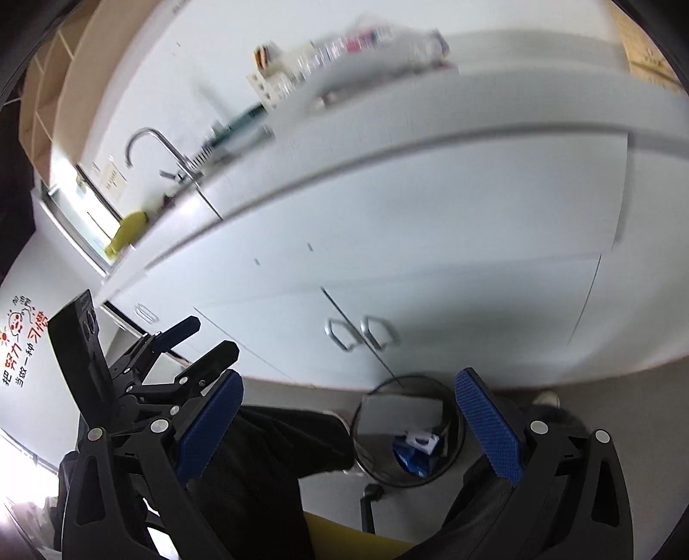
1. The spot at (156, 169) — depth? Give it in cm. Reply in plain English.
The depth of the spot at (156, 169) is 92 cm.
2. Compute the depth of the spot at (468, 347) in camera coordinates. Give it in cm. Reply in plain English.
The spot at (468, 347) appears at a camera distance of 45 cm.
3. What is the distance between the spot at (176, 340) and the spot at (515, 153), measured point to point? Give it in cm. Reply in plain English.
In the real scene, the spot at (176, 340) and the spot at (515, 153) are separated by 35 cm, point to point.
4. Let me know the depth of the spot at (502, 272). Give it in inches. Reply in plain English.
Relative to the camera, the spot at (502, 272) sits at a depth of 11 in.
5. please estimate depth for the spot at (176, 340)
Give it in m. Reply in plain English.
The camera sees the spot at (176, 340) at a depth of 0.23 m.
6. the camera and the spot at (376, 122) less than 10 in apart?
Yes
